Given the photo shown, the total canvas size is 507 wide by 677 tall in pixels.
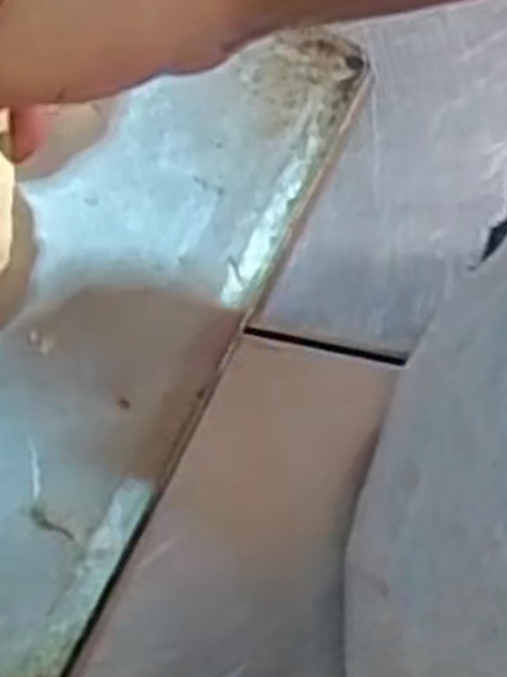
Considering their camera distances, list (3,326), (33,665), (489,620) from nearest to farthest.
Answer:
1. (489,620)
2. (33,665)
3. (3,326)

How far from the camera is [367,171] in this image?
495 millimetres

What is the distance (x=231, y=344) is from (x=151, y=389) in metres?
0.037

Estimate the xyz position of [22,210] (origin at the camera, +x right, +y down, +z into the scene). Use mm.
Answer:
(-96, -53, 479)

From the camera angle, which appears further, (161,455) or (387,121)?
(387,121)

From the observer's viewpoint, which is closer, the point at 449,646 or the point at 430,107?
the point at 449,646

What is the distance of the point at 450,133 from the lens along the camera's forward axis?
0.503 metres

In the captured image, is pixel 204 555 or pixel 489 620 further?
pixel 204 555

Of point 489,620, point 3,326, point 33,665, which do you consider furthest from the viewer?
point 3,326

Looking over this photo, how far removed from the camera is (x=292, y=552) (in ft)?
1.471

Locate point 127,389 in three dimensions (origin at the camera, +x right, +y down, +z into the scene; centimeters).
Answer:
(-5.0, 2.0, 45.8)

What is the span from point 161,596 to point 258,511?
4.9 centimetres

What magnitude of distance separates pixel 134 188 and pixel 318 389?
11.3cm

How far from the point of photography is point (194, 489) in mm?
450

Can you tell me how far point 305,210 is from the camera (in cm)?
48.7

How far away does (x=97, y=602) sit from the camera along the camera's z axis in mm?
432

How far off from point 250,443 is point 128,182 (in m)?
0.121

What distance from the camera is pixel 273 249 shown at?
1.578ft

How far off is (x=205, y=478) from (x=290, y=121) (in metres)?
0.158

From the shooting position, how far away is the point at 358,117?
501mm

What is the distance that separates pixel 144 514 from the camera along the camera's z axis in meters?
0.443

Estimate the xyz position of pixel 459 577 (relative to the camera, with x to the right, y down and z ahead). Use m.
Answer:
(0.044, 0.051, 0.257)

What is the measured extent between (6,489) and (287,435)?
4.38 inches
